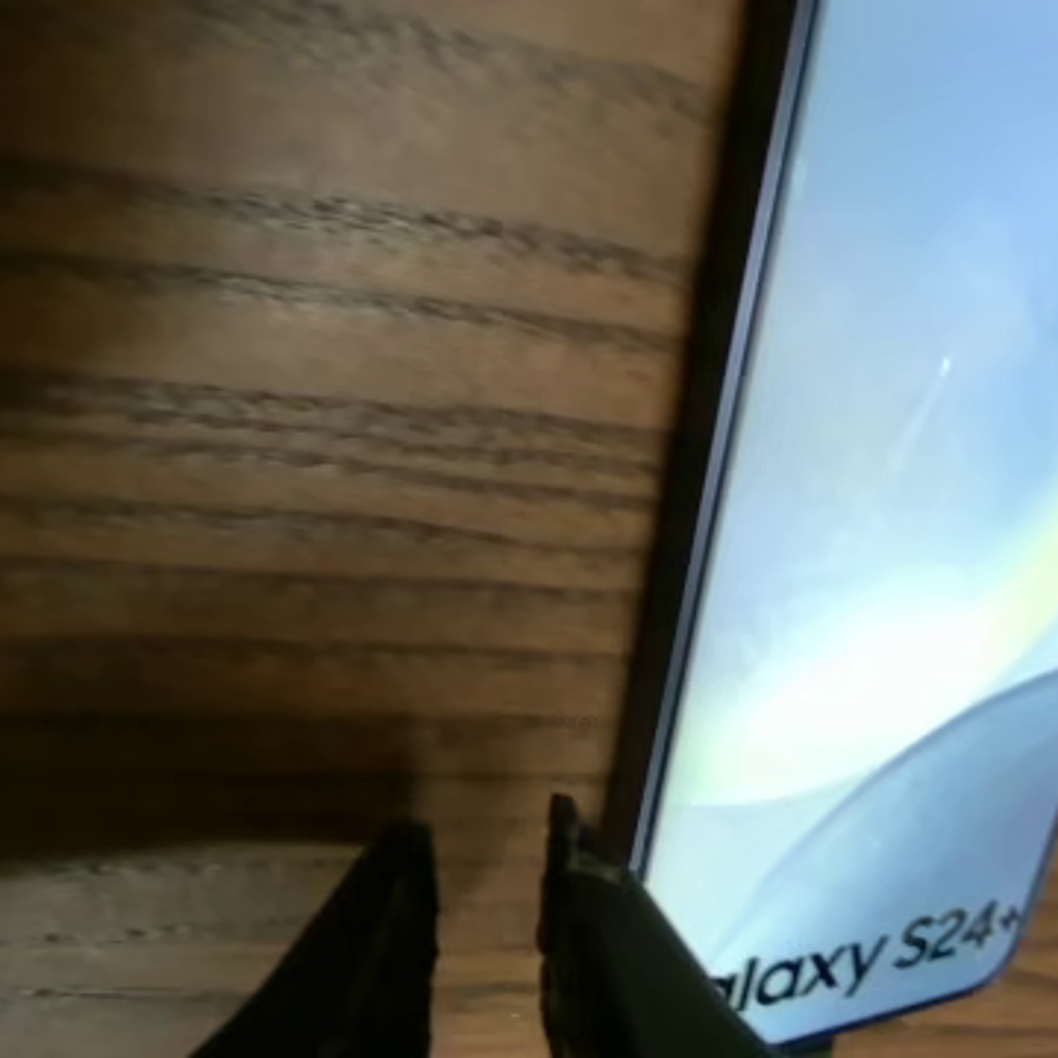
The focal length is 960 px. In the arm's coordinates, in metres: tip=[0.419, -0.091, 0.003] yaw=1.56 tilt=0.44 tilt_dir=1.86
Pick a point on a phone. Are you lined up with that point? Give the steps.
Phone: pixel (1009, 171)
Where the gripper would land: (456, 812)
Gap right in the image ≈ 0.056 m
Gap up in the image ≈ 0.067 m
Image right, in the arm's axes = (cos(yaw), sin(yaw)) = (cos(1.56), sin(1.56)) = (0.011, 1.000)
Image up, in the arm's axes = (-sin(yaw), cos(yaw)) = (-1.000, 0.011)
Move = gap right × image right + gap up × image up = 0.056 × (0.011, 1.000) + 0.067 × (-1.000, 0.011) = (-0.066, 0.057) m
New position = tip + move = (0.419, -0.091) + (-0.066, 0.057) = (0.353, -0.034) m
Distance to move = √((-0.066)² + 0.057²) = 0.087 m
Lined up (within 0.02 m)? 0.087 ≥ 0.02, so no
